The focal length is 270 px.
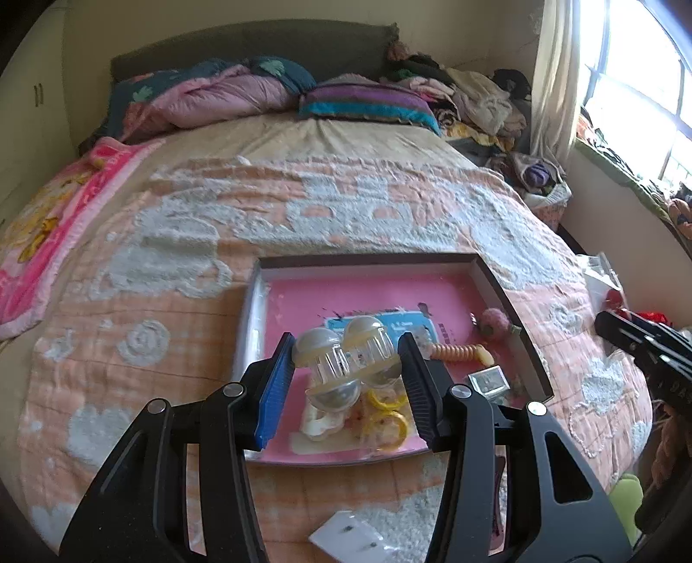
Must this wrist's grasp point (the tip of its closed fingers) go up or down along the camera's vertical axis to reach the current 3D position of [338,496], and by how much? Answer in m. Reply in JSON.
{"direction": "down", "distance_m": 0.147}

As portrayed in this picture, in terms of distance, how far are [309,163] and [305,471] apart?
58.5cm

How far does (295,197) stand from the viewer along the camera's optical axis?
473mm

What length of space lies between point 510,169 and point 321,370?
1.645 metres

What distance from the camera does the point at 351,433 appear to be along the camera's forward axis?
20.4cm

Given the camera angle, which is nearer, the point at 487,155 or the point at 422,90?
the point at 422,90

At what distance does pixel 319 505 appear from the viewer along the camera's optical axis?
158mm

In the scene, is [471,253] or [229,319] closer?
[229,319]

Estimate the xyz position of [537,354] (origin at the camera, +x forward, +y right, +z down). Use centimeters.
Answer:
(22.9, 21.2, 8.7)

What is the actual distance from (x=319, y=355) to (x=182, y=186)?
0.560 metres

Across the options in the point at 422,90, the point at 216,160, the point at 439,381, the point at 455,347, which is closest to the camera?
the point at 439,381

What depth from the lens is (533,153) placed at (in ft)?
4.225

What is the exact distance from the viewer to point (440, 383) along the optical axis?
0.081m

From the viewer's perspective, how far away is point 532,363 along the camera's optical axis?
0.234m

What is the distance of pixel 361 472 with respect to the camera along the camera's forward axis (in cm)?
18.2

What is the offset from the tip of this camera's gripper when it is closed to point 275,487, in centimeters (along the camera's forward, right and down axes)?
(3.4, -5.8, 14.1)

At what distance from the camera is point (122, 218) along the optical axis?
405 mm

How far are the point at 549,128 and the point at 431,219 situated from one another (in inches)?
63.61

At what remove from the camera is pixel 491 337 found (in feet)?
0.891

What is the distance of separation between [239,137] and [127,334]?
769 mm

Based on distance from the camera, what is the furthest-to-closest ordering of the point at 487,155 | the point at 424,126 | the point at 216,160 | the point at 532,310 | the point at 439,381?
the point at 487,155, the point at 424,126, the point at 216,160, the point at 532,310, the point at 439,381

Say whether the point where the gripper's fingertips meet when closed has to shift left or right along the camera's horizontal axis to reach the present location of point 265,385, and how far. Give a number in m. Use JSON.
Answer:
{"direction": "left", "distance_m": 0.026}

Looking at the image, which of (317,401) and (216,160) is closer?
(317,401)

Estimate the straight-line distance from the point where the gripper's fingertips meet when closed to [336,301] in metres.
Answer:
0.183

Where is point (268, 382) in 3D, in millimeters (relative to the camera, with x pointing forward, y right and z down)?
(82, -26, 36)

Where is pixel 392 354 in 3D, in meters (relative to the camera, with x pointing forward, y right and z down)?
(0.106, 0.020, 0.032)

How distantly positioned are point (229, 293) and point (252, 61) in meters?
1.207
